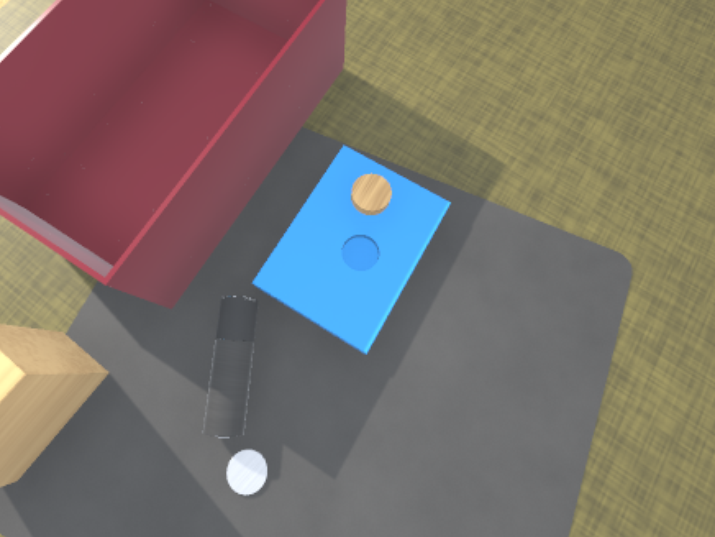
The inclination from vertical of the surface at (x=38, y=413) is 0 degrees.
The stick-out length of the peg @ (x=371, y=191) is 0.8 cm.
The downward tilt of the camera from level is 77 degrees.
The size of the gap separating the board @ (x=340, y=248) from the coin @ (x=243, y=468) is 7.3 cm.
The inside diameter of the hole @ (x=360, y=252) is 2.2 cm.
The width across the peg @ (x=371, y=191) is 2.3 cm.
